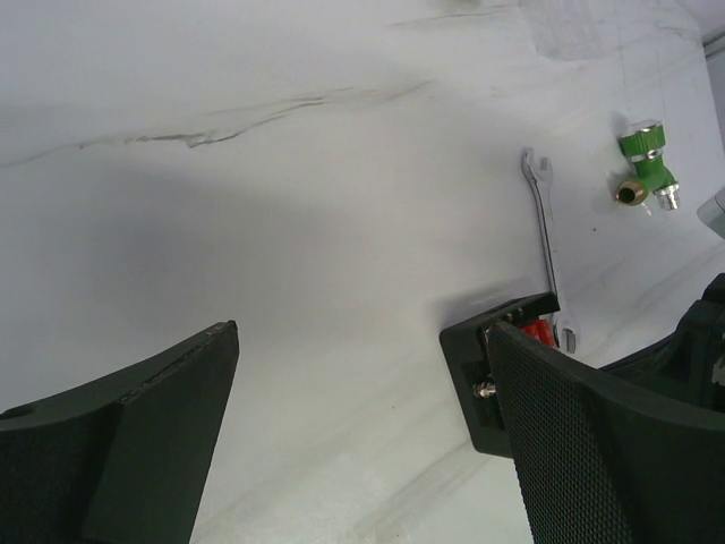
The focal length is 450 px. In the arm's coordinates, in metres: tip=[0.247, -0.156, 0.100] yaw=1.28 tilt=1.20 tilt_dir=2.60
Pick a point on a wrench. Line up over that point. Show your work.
Wrench: pixel (537, 172)
Spot straight below the gripper: (253, 347)
Gap right in the picture ≈ 0.235 m
Gap up in the picture ≈ 0.156 m
Picture right, in the arm's axes = (cos(yaw), sin(yaw)) = (cos(1.28), sin(1.28)) = (0.287, 0.958)
Picture up, in the arm's axes = (-sin(yaw), cos(yaw)) = (-0.958, 0.287)
Move = gap right × picture right + gap up × picture up = 0.235 × (0.287, 0.958) + 0.156 × (-0.958, 0.287) = (-0.082, 0.270) m
Goal = tip + move = (0.247, -0.156) + (-0.082, 0.270) = (0.165, 0.114) m
Distance to move = √((-0.082)² + 0.270²) = 0.282 m
Lined up before the move (within 0.02 m)? 0.282 ≥ 0.02, so no
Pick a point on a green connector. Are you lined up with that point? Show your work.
Green connector: pixel (642, 142)
Spot straight below the gripper: (253, 347)
Gap right in the picture ≈ 0.383 m
Gap up in the picture ≈ 0.220 m
Picture right, in the arm's axes = (cos(yaw), sin(yaw)) = (cos(1.28), sin(1.28)) = (0.287, 0.958)
Picture up, in the arm's axes = (-sin(yaw), cos(yaw)) = (-0.958, 0.287)
Move = gap right × picture right + gap up × picture up = 0.383 × (0.287, 0.958) + 0.220 × (-0.958, 0.287) = (-0.101, 0.430) m
Goal = tip + move = (0.247, -0.156) + (-0.101, 0.430) = (0.146, 0.274) m
Distance to move = √((-0.101)² + 0.430²) = 0.442 m
Lined up (within 0.02 m)? 0.442 ≥ 0.02, so no
